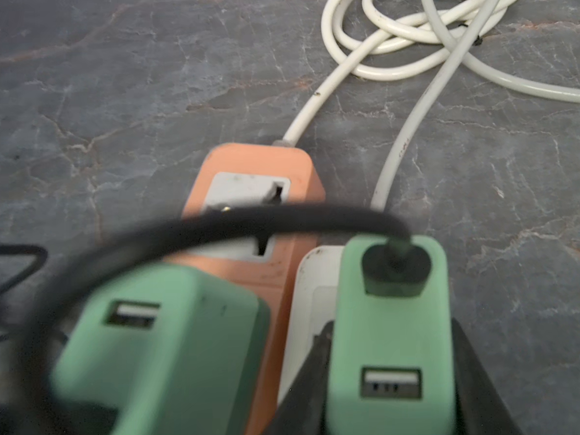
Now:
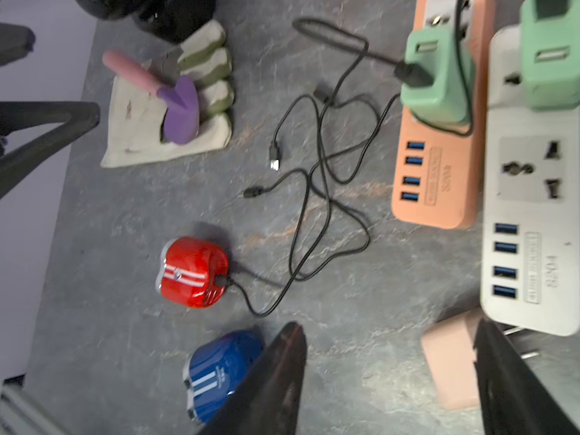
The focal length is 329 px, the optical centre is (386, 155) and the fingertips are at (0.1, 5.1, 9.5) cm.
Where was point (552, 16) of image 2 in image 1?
[395, 289]
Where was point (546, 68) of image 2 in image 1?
[379, 414]
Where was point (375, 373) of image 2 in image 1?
out of view
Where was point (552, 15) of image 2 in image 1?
[394, 288]
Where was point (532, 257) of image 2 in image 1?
out of view
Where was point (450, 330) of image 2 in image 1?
out of view
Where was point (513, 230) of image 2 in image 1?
out of view
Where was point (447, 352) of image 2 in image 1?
out of view
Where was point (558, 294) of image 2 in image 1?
out of view
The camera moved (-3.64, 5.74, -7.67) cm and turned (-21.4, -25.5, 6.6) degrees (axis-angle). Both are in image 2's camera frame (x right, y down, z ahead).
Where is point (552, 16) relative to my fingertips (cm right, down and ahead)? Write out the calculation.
Same point in image 1: (395, 289)
Lens distortion: small, but non-square pixels can throw off triangulation
Depth: about 14.4 cm
Right of the camera: about 7.3 cm
Down from the camera: about -5.7 cm
Offset = (right, down, depth) - fingertips = (7.3, -5.7, 14.4) - (0.1, 5.1, 9.5) = (7.2, -10.8, 4.9) cm
If I closed now, would that point be between the fingertips? no
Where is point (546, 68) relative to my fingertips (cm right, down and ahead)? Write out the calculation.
Same point in image 1: (379, 414)
Lens distortion: small
With the camera's turn undone = (379, 414) rotated by (21.4, 25.5, -6.6) degrees = (544, 260)
Parallax in y = 260 - 68 = 192 px
Pixels from centre = 260 - 155 = 105 px
Depth = (focal length * move down - pixels from centre * move ahead) / parallax = (329 * 5.74 - 105 * (-7.67)) / 192 = (1888.46 - (-805.35)) / 192 = 2693.81 / 192 = 14.0 cm
Right of the camera: about 6.9 cm
Down from the camera: about -3.5 cm
Offset = (right, down, depth) - fingertips = (6.9, -3.5, 14.0) - (0.1, 5.1, 9.5) = (6.8, -8.6, 4.5) cm
If I closed now, would that point be between the fingertips? no
